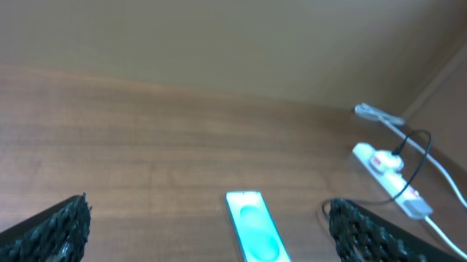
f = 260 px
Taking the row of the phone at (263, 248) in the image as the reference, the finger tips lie above it.
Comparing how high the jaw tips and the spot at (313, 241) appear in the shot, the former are higher.
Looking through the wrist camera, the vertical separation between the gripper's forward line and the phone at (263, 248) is 263 millimetres down.
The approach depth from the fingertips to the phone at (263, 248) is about 182 millimetres.
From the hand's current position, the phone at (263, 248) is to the right.
